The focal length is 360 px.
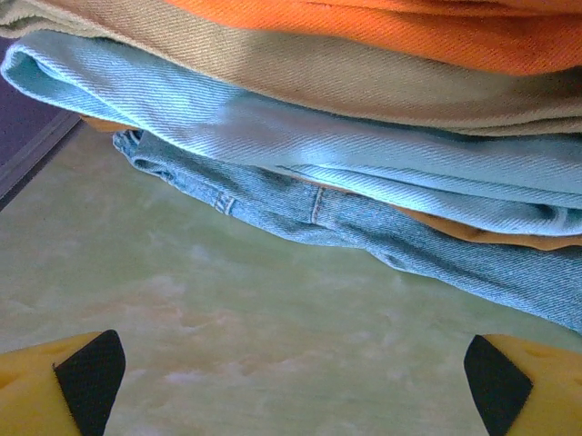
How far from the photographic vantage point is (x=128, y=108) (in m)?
0.150

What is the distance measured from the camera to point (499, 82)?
137 mm

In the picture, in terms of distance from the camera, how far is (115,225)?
0.220 meters

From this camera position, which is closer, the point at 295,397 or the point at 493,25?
the point at 493,25

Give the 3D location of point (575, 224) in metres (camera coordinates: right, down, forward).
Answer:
(0.126, 0.003, 0.156)

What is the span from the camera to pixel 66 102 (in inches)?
6.43

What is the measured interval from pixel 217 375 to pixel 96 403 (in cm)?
8.5

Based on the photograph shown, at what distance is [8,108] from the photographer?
0.307 m

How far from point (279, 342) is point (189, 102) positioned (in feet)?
0.387

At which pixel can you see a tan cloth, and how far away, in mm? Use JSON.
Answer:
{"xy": [318, 77], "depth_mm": 137}

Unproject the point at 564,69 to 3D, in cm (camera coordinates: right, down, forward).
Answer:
(10.3, -5.6, 13.4)

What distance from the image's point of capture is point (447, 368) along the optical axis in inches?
6.68

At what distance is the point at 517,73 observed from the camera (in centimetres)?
12.8

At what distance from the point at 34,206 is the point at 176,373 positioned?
152 mm

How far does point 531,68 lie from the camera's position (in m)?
0.125

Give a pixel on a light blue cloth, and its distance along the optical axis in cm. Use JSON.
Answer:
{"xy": [273, 127], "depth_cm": 15.2}

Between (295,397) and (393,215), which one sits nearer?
(295,397)

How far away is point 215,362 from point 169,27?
14.2cm

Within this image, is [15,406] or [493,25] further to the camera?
[493,25]
